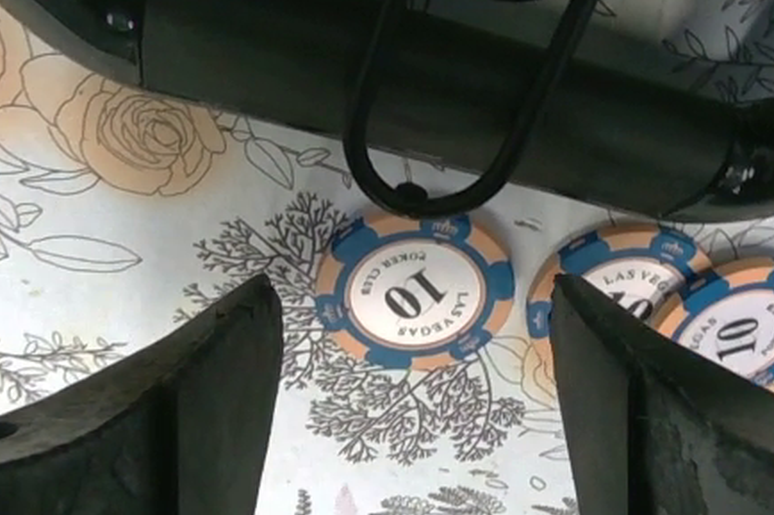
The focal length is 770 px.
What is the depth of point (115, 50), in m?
0.106
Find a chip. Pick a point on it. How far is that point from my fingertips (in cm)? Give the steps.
Where the fingertips would meet: pixel (415, 290), depth ≈ 14.9 cm
Chip: pixel (414, 275), depth ≈ 15.2 cm
Ahead = object depth - fingertip depth = 15.2 - 14.9 = 0.3 cm
Right of the fingertips ≈ 0.0 cm
Down from the fingertips ≈ -0.3 cm
Straight-line distance = √(ahead² + right² + down²) = √(0.3² + 0.0² + (-0.3)²) = 0.4 cm
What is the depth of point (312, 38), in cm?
10.5
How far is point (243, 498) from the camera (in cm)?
11.7
